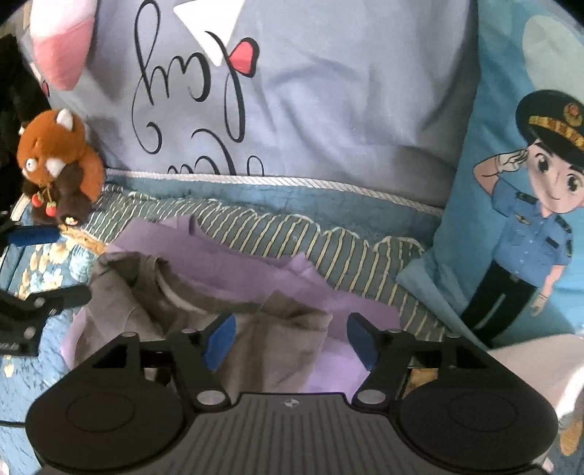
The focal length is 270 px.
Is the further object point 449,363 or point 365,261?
point 365,261

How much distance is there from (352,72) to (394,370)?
0.279 meters

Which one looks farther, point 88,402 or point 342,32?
point 342,32

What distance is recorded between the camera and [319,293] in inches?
10.41

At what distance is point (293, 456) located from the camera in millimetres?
39

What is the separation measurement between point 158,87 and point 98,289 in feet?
0.978

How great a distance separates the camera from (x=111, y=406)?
0.044 metres

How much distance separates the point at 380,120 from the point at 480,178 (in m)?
0.126

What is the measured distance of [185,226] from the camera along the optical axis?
338 millimetres

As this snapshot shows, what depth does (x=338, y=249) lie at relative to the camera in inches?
12.36

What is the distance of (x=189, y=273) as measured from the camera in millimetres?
286

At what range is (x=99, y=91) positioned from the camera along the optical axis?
1.080 ft

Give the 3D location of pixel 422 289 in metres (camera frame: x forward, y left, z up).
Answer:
(0.266, -0.138, -0.038)

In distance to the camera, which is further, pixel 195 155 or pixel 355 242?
pixel 195 155

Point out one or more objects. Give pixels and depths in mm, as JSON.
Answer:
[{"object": "purple cloth", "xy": [256, 270], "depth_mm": 284}]

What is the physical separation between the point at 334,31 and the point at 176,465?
319 millimetres

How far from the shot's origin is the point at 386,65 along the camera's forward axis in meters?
0.213

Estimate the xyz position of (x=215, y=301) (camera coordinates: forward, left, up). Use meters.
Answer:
(0.236, 0.071, -0.042)
